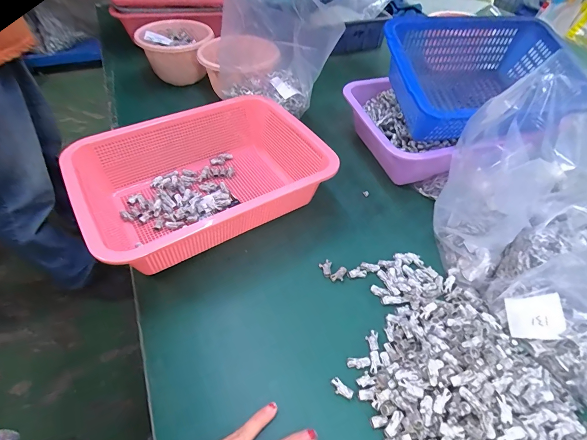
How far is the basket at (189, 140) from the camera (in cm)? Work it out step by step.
Edges: (82, 234), (334, 152)
True size ≈ 35.4 cm
Size in the image = √((334 − 82)² + (234 − 152)²) = 265 px
Focal length ≈ 330 px
Depth = focal length × true size ÷ size in the image = 330 × 35.4 ÷ 265 = 44.1 cm
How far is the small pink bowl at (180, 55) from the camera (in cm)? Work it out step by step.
Edges: (133, 36), (214, 36)
True size ≈ 15.8 cm
Size in the image = 214 − 133 = 81 px
Depth = focal length × true size ÷ size in the image = 330 × 15.8 ÷ 81 = 64.4 cm
